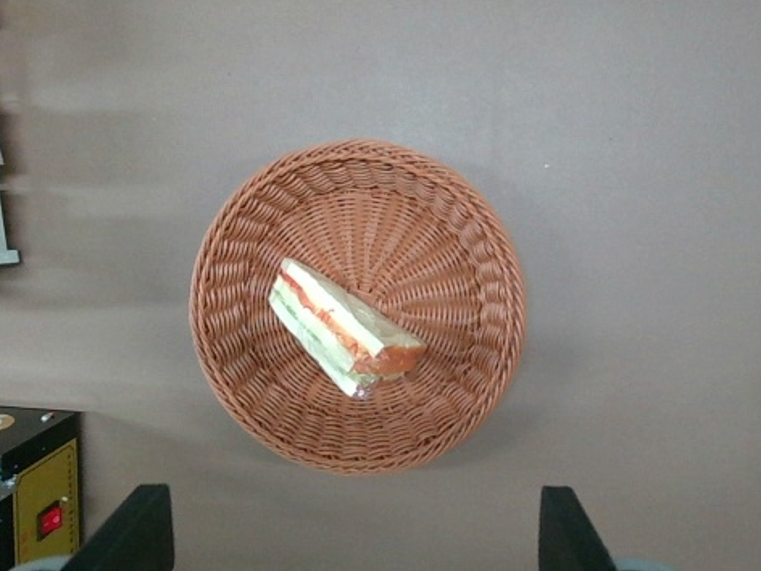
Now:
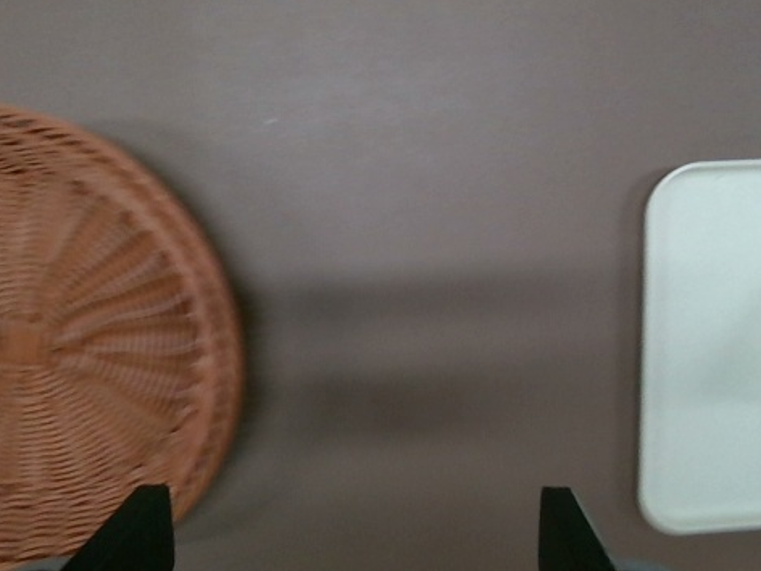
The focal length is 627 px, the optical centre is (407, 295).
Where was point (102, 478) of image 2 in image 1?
[394, 410]
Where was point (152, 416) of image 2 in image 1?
[437, 368]
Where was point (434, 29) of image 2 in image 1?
[667, 111]
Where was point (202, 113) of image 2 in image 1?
[498, 157]
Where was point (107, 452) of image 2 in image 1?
[401, 391]
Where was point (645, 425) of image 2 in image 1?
out of view
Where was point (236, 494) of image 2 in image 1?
[482, 434]
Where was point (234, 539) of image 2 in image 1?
[475, 469]
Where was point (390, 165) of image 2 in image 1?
[626, 202]
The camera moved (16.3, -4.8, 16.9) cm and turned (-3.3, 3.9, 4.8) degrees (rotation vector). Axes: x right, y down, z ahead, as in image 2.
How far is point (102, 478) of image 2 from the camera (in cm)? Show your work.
Match in image 1: (394, 410)
Lens distortion: small
Corrected for the turn = (394, 410) rotated by (3.3, -3.9, -4.8) degrees = (360, 376)
Shift in x = 360 − 102 = 258 px
Pixels from centre = 360 − 407 = -47 px
Depth = (focal length × move right − pixels from centre × move ahead) / shift = (627 × 16.3 − (-47) × 16.9) / 258 = (10220.1 − (-794.3)) / 258 = 11014.4 / 258 = 42.7 cm
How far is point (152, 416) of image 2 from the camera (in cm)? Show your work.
Match in image 1: (437, 368)
Lens distortion: small
Corrected for the turn = (437, 368) rotated by (3.3, -3.9, -4.8) degrees = (399, 331)
Shift in x = 399 − 152 = 247 px
Pixels from centre = 399 − 407 = -8 px
Depth = (focal length × move right − pixels from centre × move ahead) / shift = (627 × 16.3 − (-8) × 16.9) / 247 = (10220.1 − (-135.2)) / 247 = 10355.3 / 247 = 41.9 cm
